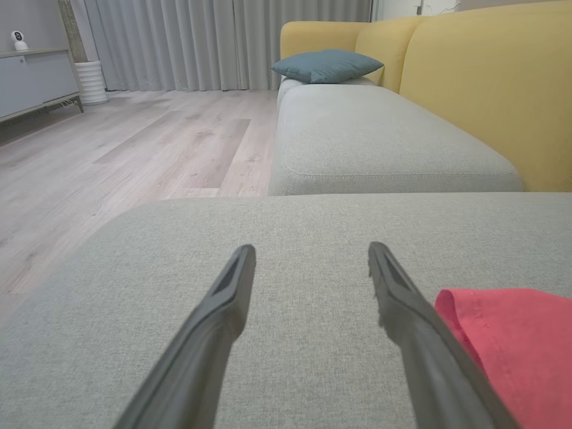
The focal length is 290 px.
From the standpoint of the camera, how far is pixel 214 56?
3393 millimetres

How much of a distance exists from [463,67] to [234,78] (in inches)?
120.25

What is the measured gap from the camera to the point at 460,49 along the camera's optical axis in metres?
0.92

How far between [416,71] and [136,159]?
146.3cm

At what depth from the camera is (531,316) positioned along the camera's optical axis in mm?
163

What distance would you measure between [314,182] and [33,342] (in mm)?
474

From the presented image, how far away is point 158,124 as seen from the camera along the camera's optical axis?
225.5cm

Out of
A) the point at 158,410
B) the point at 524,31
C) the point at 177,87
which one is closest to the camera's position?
the point at 158,410

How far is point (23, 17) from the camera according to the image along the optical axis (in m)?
2.40

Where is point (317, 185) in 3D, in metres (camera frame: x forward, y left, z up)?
(0.593, -0.066, 0.060)

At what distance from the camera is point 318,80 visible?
151.1 cm

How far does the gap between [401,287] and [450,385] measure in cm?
2.9

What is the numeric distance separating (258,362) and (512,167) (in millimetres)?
708

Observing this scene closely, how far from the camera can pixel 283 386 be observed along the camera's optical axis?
0.19 m

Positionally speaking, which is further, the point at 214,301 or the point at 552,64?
the point at 552,64

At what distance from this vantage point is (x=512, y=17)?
730 mm

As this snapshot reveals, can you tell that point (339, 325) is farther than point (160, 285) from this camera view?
No

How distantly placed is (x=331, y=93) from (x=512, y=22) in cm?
64.3

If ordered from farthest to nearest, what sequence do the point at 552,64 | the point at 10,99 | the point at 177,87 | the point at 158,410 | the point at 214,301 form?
1. the point at 177,87
2. the point at 10,99
3. the point at 552,64
4. the point at 214,301
5. the point at 158,410

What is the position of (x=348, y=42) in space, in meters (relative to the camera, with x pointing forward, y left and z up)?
(2.479, -0.531, 1.470)

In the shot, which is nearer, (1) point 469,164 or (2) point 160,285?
(2) point 160,285

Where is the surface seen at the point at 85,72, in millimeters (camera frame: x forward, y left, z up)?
(2731, 1786, 1265)

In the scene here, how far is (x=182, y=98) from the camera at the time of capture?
10.269 ft
